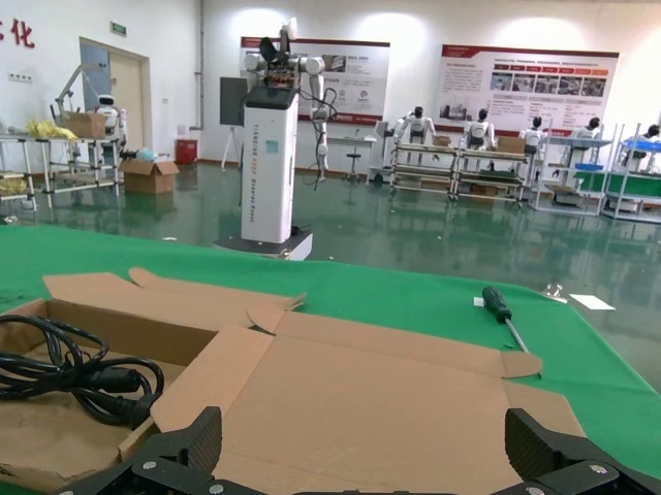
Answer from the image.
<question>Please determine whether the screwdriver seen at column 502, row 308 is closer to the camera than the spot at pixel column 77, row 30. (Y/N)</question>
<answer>Y</answer>
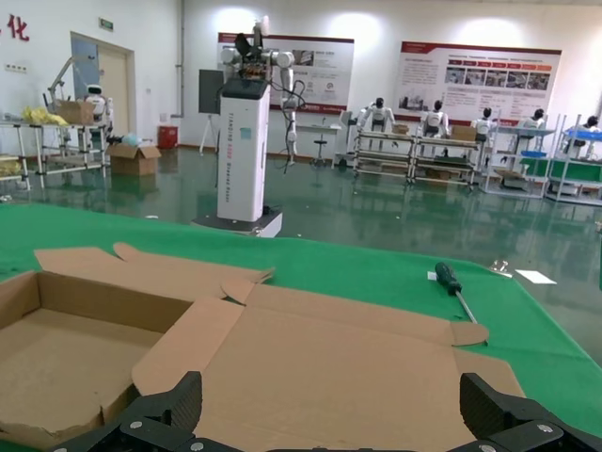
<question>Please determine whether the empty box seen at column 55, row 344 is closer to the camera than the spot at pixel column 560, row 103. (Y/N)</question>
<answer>Y</answer>
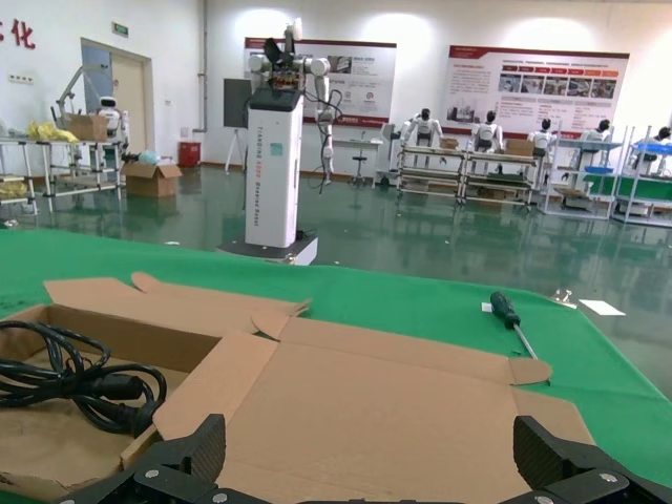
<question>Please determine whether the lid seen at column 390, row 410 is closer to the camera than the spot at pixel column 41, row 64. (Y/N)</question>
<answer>Y</answer>
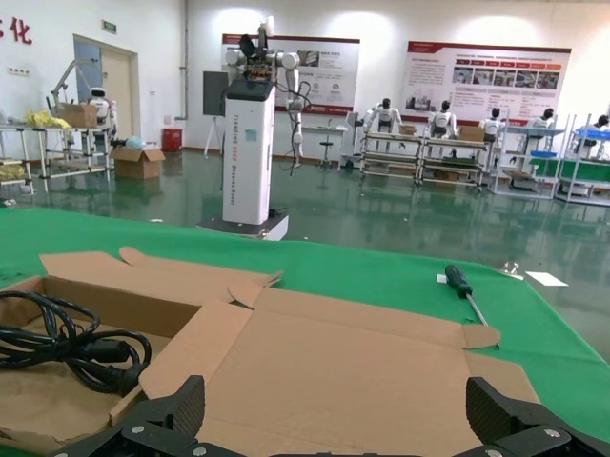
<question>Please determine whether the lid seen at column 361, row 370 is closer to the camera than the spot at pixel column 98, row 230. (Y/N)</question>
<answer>Y</answer>
